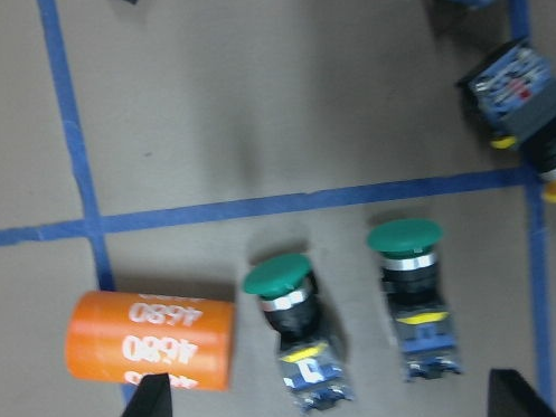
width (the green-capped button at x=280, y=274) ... 3.6 centimetres
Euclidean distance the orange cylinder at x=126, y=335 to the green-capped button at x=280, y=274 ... 8.2 centimetres
